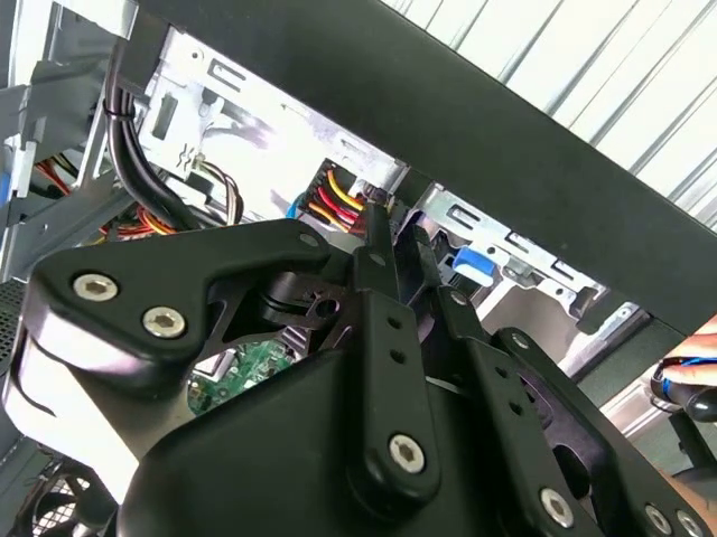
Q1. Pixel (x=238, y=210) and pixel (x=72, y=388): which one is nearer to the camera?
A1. Pixel (x=72, y=388).

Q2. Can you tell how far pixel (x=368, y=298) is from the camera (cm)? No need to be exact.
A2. About 10 centimeters.

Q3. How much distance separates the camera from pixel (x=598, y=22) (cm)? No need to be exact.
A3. About 27 centimeters.

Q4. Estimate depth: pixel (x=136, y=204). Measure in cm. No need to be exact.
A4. About 31 centimeters.

